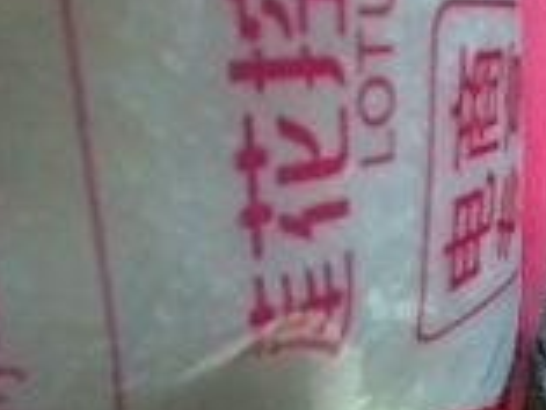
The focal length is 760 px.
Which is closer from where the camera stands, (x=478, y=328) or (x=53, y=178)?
(x=53, y=178)

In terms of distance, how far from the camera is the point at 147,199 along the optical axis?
0.056m

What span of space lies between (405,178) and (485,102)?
0.034 feet

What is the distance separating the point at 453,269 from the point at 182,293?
0.027m

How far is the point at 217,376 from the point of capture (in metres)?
0.063

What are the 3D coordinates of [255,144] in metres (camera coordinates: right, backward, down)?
(-0.001, -0.058, -0.004)

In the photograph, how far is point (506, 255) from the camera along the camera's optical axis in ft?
0.243

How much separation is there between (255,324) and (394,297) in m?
0.014

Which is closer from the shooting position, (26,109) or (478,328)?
(26,109)

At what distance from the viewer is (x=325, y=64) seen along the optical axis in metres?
0.058

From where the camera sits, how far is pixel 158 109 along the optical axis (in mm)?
54

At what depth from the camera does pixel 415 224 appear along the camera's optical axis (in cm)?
6.7

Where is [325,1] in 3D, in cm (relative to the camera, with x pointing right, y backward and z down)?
(0.4, -5.6, -1.4)

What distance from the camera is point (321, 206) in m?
0.062

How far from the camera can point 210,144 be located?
5.6cm

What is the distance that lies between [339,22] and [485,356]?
39 millimetres

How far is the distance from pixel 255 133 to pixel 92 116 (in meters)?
0.011

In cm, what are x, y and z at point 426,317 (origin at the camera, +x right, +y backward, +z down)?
(1.5, -7.1, 1.1)

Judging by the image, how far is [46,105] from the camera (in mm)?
52
